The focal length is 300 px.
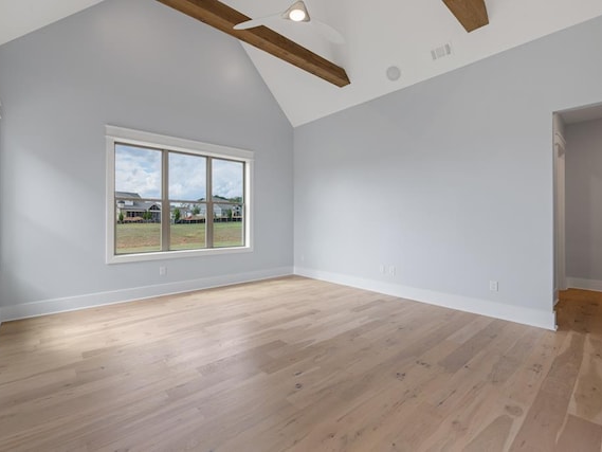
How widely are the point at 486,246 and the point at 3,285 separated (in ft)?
18.3

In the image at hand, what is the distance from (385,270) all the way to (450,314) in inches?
46.4

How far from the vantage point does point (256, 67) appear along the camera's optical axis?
5464 mm

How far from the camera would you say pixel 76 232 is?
369cm

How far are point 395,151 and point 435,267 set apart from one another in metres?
1.78

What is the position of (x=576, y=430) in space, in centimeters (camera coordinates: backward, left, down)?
(-166, -151, 112)

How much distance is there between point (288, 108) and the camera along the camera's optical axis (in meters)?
5.86

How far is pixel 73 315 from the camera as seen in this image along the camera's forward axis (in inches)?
137

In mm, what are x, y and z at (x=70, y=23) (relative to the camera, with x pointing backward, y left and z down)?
(-3603, 2845, -2492)

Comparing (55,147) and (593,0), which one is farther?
(55,147)

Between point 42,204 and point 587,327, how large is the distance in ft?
20.4

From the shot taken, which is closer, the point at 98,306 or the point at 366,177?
the point at 98,306

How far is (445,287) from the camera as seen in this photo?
3.97 m

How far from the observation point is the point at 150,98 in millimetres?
4253

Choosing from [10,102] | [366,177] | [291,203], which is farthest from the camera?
[291,203]

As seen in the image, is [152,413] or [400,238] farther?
[400,238]

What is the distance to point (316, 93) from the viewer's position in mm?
5264

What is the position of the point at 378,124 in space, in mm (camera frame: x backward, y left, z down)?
(-4713, -1216, -1605)

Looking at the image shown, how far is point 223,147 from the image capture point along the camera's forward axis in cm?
505

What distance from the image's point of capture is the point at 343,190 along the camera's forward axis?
208 inches

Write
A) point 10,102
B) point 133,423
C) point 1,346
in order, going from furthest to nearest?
1. point 10,102
2. point 1,346
3. point 133,423

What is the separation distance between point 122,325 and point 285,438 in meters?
2.47

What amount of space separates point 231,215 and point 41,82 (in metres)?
3.08
